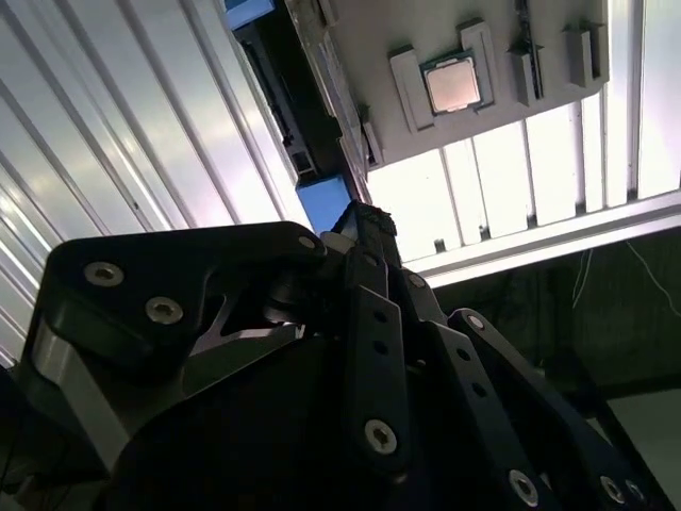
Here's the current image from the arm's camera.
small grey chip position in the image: (x=455, y=84)
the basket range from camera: No basket visible.
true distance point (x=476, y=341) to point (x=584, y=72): 24.3 cm.
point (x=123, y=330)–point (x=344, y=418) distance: 3.8 cm.
